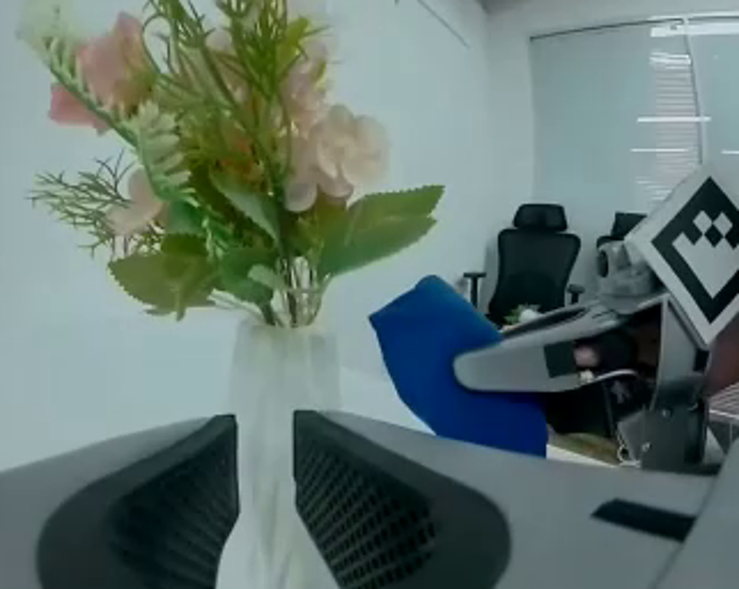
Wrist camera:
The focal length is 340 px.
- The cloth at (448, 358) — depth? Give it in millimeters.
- 246 millimetres
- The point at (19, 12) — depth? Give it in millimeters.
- 328 millimetres
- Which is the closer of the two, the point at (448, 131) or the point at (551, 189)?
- The point at (448, 131)
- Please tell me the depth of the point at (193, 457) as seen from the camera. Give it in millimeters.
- 79 millimetres
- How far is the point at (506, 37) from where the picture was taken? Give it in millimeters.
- 2086 millimetres
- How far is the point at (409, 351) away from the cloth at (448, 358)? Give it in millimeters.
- 28 millimetres
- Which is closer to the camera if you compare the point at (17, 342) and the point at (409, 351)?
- The point at (409, 351)
